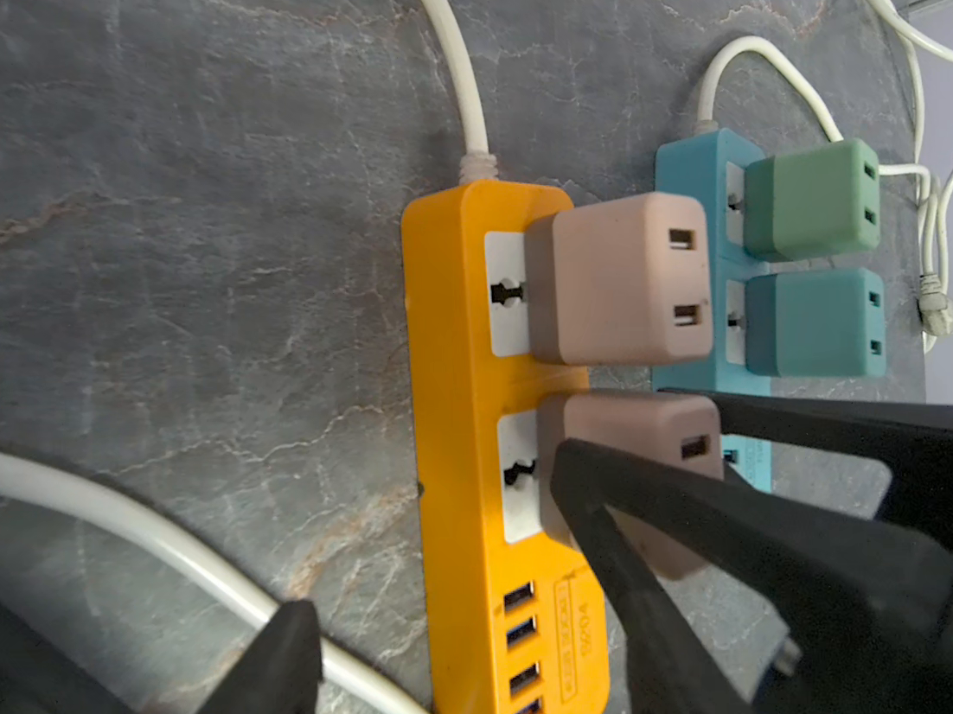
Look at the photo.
Operator: Which lies at a greater distance from the gripper's fingertips, the green plug @ (808, 200) or the flat-lying orange socket strip?
a. the flat-lying orange socket strip
b. the green plug
Robot: b
Operator: To get to the green plug @ (808, 200), does the teal plug @ (812, 321) need to travel up or down in the frame?
a. up
b. down
Robot: a
Operator: To reach the teal plug @ (812, 321), which way would the flat-lying orange socket strip need to slide across the image, right or left?
a. right
b. left
Robot: a
Operator: Moving 8.5 cm along the pointing direction, do the gripper's fingertips undershoot the teal plug @ (812, 321)?
a. Yes
b. No
Robot: a
